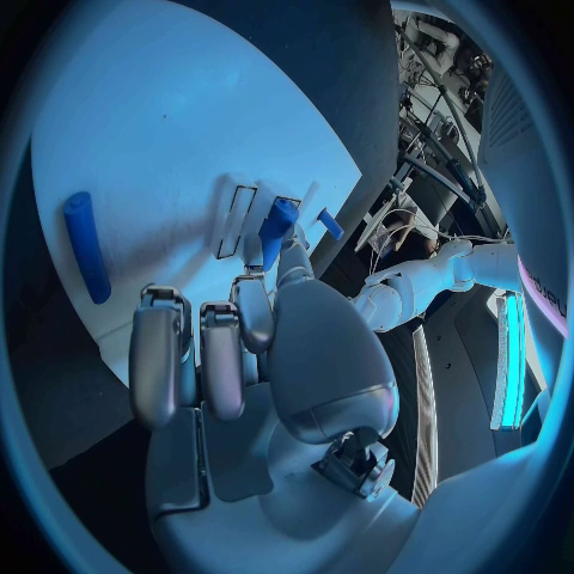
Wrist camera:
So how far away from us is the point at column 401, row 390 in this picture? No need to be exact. 1.40 m.
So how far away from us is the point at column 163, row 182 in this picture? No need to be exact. 0.07 m.
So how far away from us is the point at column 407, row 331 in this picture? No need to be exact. 2.36 m.
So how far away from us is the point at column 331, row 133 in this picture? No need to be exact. 0.13 m.
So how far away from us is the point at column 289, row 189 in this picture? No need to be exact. 0.15 m.
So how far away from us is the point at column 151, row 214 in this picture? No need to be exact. 0.07 m.
